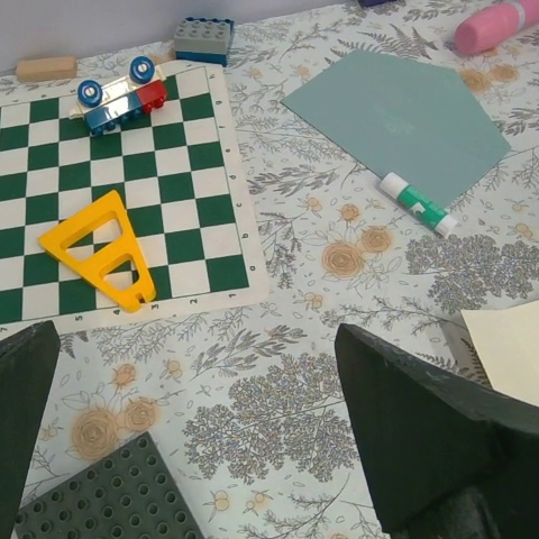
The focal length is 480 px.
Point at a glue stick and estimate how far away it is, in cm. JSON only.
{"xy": [429, 212], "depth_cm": 46.5}
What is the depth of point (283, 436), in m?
0.401
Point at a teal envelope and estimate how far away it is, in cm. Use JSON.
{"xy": [393, 106], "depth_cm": 54.7}
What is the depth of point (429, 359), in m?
0.419
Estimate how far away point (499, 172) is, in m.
0.497
